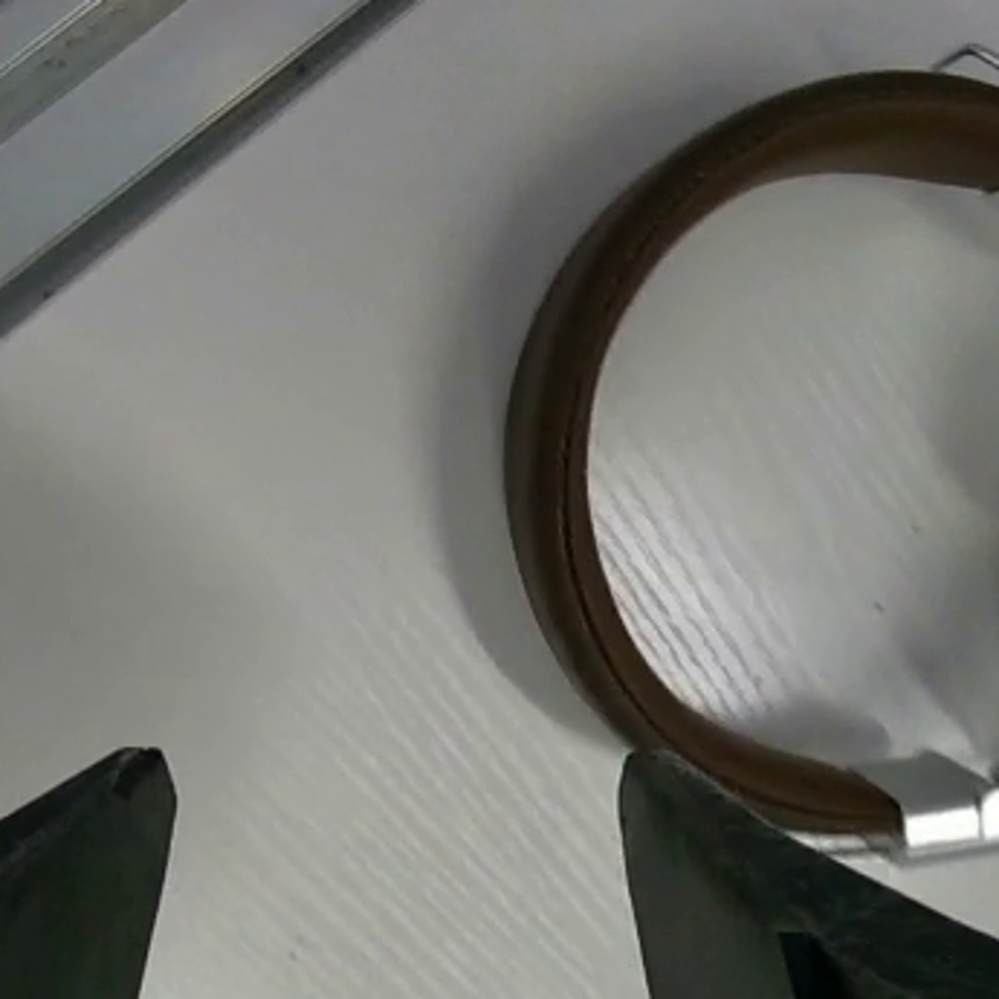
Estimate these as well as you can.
Laying a cloth over one half of the frame, right or left, which half leaves the brown headband covered?
(1) right
(2) left
Answer: 1
To separate the brown headband from the gripper, is it good advice to move the brown headband toward the camera image's right?
(1) yes
(2) no
Answer: 1
